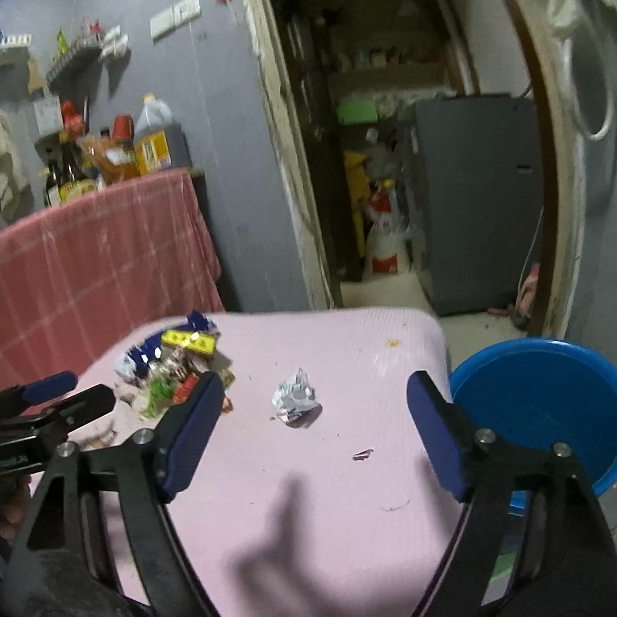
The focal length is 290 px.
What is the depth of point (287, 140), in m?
0.601
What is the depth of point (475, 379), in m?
0.343
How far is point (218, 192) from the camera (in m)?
0.682
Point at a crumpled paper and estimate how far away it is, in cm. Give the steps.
Pixel: (296, 397)
Edges: (275, 410), (311, 386)
Apparent span = sqrt((311 - 275)^2 + (410 - 386)^2) = 43 px
Real span ≈ 3.4 cm
Distance = focal length * real span / apparent span = 290 * 3.4 / 43 = 22.9 cm
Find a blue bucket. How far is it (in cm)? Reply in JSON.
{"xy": [550, 404], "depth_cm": 32.1}
